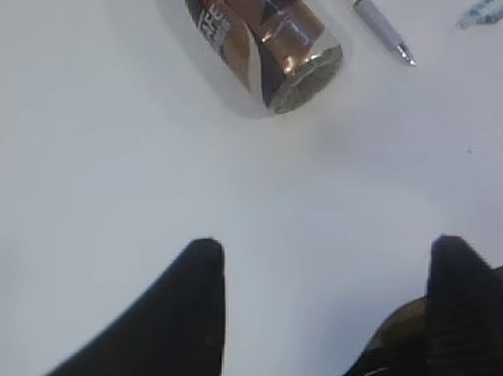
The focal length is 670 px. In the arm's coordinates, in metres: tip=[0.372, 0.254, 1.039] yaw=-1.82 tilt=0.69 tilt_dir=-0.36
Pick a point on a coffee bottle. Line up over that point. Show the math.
Coffee bottle: at (282, 53)
Spot straight below the gripper: (272, 315)
Error right in the image ≈ -0.001 m
Error up in the image ≈ 0.135 m
Image right, in the arm's axes = (cos(yaw), sin(yaw)) = (cos(-1.82), sin(-1.82)) = (-0.247, -0.969)
Image up, in the arm's axes = (-sin(yaw), cos(yaw)) = (0.969, -0.247)
Move = error right × image right + error up × image up = -0.001 × (-0.247, -0.969) + 0.135 × (0.969, -0.247) = (0.131, -0.032) m
New position = tip + move = (0.372, 0.254) + (0.131, -0.032) = (0.503, 0.222) m
Distance to move = √(0.131² + (-0.032)²) = 0.135 m
Already lined up (within 0.02 m)? 0.135 ≥ 0.02, so no
